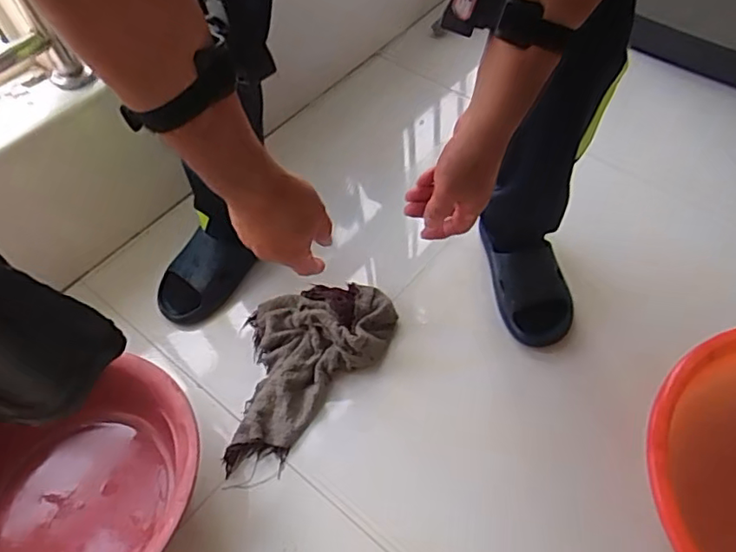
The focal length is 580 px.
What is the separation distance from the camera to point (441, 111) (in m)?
1.817

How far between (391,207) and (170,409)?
1.429 m

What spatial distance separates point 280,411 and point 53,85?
59.5 centimetres

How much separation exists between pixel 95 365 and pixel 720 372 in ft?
4.042

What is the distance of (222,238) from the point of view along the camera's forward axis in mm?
971

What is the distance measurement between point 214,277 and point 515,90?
1.994ft

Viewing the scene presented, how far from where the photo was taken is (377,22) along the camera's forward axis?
125.8cm

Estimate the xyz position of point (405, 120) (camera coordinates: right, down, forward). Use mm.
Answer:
(114, -463, 1723)

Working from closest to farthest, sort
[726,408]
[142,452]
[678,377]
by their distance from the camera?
[678,377] < [142,452] < [726,408]

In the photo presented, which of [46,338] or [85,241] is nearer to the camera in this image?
[46,338]

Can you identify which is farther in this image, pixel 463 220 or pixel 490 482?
pixel 490 482

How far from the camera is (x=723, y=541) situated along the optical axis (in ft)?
3.146

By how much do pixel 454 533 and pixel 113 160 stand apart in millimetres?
847

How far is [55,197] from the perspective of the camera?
1.022 meters

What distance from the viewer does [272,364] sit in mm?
891

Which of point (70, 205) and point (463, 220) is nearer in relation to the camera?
point (463, 220)

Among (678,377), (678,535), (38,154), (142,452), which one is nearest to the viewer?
(678,535)

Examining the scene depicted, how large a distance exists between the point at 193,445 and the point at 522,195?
611 mm

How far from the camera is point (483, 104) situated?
1.725ft

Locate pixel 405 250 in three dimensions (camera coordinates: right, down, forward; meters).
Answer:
(0.136, -0.091, 2.052)

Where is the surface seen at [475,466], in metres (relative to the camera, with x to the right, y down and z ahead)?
(0.158, 0.280, 0.844)

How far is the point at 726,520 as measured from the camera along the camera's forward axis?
96.5cm

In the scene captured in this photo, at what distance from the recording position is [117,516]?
34.11 inches
